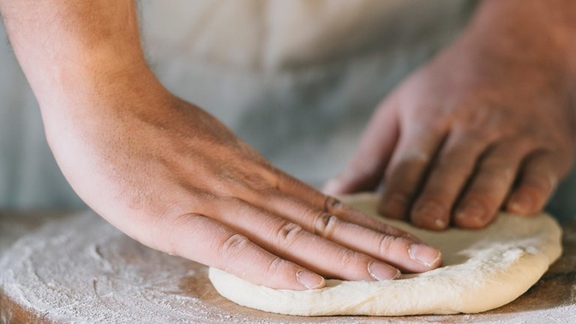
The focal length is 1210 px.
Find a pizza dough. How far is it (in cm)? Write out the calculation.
Location: (430, 291)
Endpoints: (225, 297), (559, 250)
Apparent span = √((559 − 225)² + (297 − 250)²) = 337 px
Physical span ≈ 16.5 cm
Distance from the camera = focal length × physical span ÷ apparent span = 1210 × 16.5 ÷ 337 = 59.2 cm
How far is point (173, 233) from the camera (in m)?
0.603
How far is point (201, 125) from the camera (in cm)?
64.0
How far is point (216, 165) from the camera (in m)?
0.629
